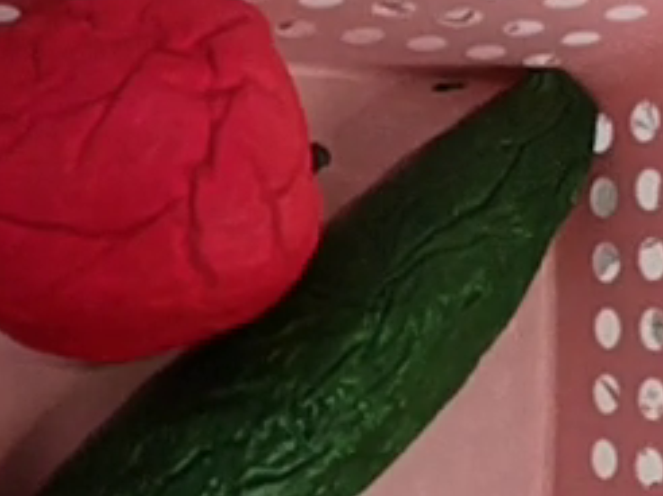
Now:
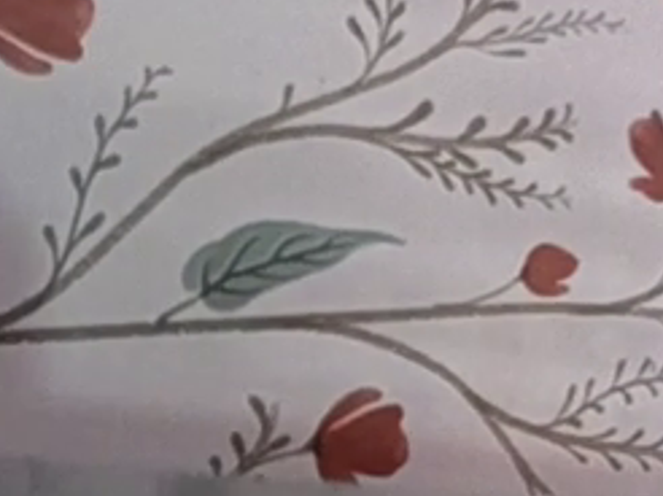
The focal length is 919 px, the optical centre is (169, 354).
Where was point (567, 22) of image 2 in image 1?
out of view
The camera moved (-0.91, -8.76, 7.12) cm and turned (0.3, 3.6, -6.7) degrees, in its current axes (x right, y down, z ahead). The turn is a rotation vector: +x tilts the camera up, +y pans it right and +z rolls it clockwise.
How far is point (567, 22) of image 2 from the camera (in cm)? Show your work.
Match in image 1: out of view, so can't triangulate
Estimated depth ~ 13.4 cm
